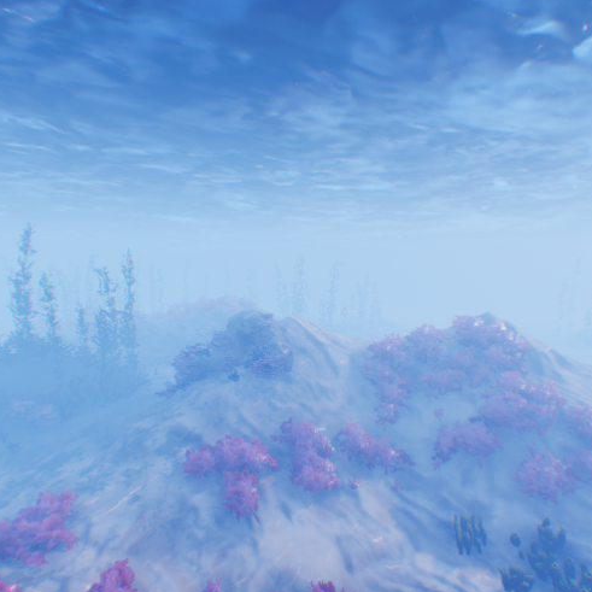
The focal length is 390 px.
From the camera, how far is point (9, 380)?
1880 centimetres

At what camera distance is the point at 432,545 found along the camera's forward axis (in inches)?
396

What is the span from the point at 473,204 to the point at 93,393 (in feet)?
108

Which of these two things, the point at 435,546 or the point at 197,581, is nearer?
the point at 197,581

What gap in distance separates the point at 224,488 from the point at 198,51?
1246 cm

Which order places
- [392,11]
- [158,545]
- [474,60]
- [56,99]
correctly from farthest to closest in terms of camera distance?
[56,99] > [474,60] > [392,11] > [158,545]

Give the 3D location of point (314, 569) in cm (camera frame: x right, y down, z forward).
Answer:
(44, 655, 869)

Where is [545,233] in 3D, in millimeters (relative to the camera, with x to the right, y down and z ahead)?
(36644, -8922, 56972)

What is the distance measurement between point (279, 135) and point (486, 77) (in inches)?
343

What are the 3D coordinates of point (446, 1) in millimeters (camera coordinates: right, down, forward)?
(3510, -6764, 9503)

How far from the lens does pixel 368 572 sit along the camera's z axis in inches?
351

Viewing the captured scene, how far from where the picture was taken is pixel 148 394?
65.0 feet

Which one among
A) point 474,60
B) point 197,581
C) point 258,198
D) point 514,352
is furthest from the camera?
point 258,198

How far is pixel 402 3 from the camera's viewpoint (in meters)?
9.57

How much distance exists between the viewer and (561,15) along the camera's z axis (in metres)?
9.90

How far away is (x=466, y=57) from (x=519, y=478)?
12.5 meters

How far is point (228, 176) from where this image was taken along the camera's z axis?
2576 centimetres

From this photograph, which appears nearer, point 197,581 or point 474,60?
point 197,581

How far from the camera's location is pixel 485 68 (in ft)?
40.5

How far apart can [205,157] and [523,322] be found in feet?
165

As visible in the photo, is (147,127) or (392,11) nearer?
(392,11)

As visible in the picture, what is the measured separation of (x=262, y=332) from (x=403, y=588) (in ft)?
35.3

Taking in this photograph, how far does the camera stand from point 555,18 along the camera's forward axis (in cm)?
1003
